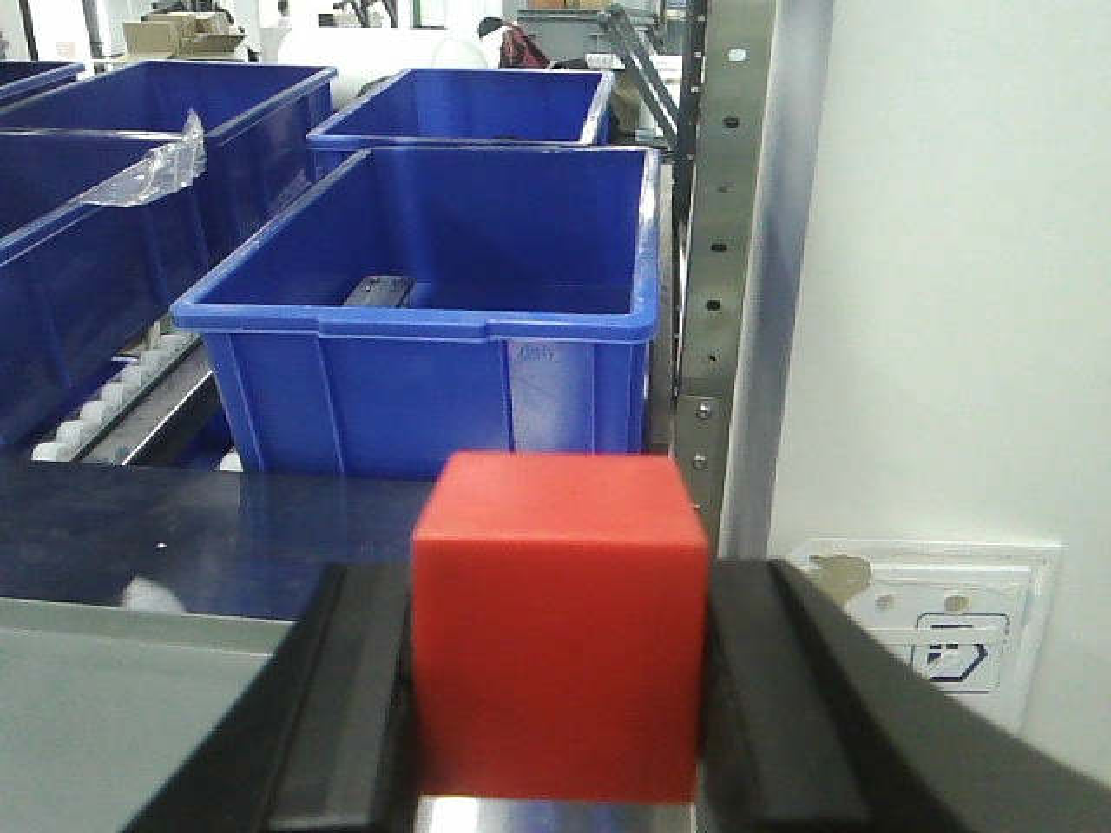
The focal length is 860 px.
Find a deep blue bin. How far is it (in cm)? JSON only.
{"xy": [457, 108], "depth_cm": 141.7}
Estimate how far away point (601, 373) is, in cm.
60.8
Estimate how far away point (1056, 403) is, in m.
0.794
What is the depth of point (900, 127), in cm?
73.1
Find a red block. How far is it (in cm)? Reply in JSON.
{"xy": [561, 564], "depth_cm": 8.9}
